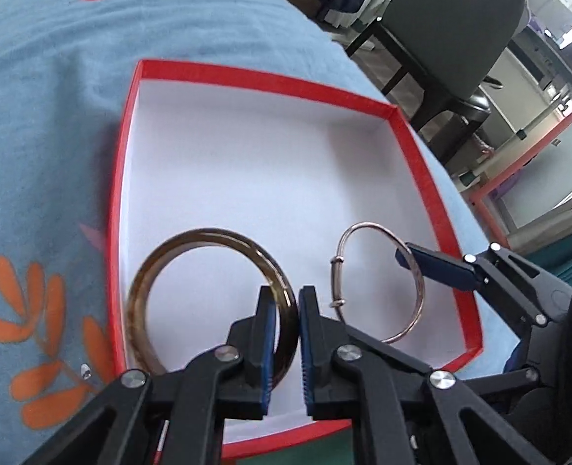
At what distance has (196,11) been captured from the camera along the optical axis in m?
0.253

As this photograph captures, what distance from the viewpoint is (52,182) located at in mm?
133

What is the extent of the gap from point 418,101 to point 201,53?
162.3 centimetres

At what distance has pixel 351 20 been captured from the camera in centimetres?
141.7

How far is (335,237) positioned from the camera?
0.641 feet

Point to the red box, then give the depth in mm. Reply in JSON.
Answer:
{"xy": [263, 76], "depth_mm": 179}

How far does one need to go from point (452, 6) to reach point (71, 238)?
0.951 m

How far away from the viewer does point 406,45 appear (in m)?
0.754

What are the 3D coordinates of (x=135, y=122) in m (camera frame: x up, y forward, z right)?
(0.069, 0.167, -0.096)

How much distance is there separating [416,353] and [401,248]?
0.073 m

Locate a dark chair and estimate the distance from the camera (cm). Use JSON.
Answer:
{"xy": [451, 29], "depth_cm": 61.1}

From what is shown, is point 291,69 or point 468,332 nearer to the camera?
point 468,332

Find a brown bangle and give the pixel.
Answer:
(174,252)

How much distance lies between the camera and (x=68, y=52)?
16.9cm

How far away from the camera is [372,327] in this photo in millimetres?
177

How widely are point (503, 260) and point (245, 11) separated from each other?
36.3 cm

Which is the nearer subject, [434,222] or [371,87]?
[434,222]

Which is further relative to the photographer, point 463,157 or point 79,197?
point 463,157

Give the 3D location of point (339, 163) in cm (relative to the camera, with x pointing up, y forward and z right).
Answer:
(5.1, 22.2, 4.0)

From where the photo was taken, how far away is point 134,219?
15.1 cm
